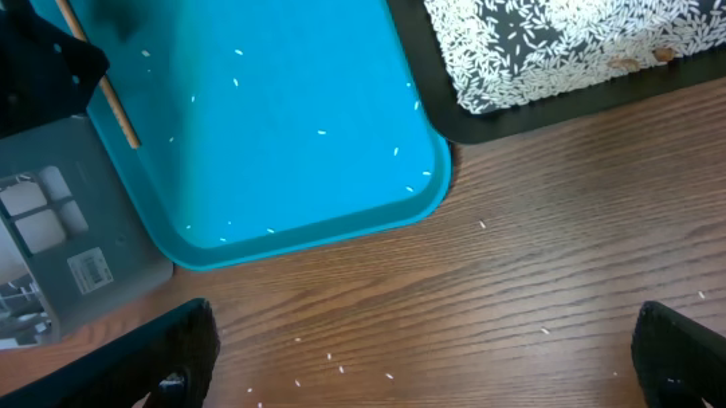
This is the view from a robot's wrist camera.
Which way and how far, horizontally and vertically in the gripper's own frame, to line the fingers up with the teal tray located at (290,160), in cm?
left 10.5; down 6.7
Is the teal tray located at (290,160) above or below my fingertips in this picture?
above
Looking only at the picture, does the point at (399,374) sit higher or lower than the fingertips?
lower
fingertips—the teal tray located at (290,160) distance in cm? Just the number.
26.9
